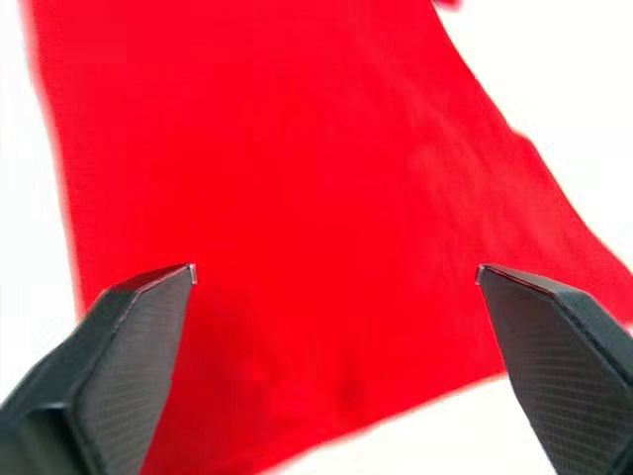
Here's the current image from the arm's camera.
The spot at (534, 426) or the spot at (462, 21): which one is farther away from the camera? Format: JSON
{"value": "spot at (462, 21)"}
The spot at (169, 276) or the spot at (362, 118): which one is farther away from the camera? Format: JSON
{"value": "spot at (362, 118)"}
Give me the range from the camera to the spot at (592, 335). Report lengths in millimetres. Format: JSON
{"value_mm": 61}
